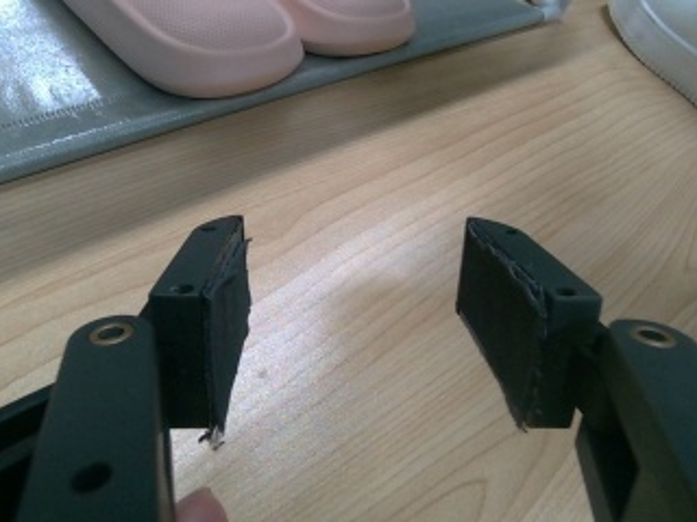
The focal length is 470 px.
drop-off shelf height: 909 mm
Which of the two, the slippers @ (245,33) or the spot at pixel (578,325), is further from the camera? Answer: The slippers @ (245,33).
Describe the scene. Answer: An open black gripper is held over a pale wood-grain surface. Pale pink slippers are on a shiny grey mat at the top left, and part of a white object shows at the top right. A bit of a fingertip is visible at the bottom edge.
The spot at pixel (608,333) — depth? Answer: 74 mm.
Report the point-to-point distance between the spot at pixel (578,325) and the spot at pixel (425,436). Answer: 106 mm.
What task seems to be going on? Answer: The open gripper may be getting ready to handle the footwear, though it isn't holding anything yet.
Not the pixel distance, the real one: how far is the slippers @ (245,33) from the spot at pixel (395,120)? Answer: 94 mm.
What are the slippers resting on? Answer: The slippers are on a grey mat.
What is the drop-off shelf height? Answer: The drop-off shelf height is 909 mm.
